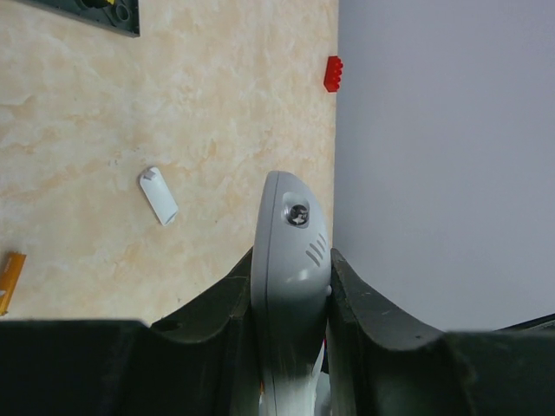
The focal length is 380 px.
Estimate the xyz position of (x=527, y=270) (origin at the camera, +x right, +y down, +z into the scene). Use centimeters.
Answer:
(50.5, 12.7, 72.9)

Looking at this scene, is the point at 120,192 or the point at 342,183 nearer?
the point at 120,192

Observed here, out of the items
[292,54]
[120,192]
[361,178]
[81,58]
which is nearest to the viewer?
[81,58]

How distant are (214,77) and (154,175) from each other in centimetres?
15.2

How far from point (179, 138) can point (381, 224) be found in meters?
0.58

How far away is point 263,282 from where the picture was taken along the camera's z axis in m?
0.09

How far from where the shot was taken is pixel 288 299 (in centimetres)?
9.3

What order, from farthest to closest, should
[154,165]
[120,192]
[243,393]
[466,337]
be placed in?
1. [154,165]
2. [120,192]
3. [243,393]
4. [466,337]

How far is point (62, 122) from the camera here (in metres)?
0.30

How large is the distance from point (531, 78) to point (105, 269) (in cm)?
78.3

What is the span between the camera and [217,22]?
1.460 feet

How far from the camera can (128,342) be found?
0.113 feet

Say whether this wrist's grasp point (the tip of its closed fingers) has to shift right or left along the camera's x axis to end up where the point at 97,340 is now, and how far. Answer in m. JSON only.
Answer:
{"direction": "left", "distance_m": 0.023}

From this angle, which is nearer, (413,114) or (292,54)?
(292,54)

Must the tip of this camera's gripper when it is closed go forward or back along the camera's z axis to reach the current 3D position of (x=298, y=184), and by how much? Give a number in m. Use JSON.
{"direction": "back", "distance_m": 0.041}

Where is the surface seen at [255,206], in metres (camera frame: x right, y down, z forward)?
(-0.032, -0.002, 0.555)

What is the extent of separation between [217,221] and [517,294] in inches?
25.53

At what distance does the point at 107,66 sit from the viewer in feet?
1.07

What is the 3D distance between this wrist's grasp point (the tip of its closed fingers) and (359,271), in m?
0.79

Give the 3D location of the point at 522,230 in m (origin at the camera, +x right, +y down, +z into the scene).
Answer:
(0.491, 0.044, 0.724)

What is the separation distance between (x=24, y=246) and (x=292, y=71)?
1.558ft

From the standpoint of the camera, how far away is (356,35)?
83.2 cm

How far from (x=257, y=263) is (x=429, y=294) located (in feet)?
2.74

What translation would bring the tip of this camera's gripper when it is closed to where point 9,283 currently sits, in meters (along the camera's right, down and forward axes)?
(-0.192, 0.033, 0.116)

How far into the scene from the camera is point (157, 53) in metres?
0.37

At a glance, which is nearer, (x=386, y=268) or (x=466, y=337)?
(x=466, y=337)

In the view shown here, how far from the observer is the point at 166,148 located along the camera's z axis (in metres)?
0.39
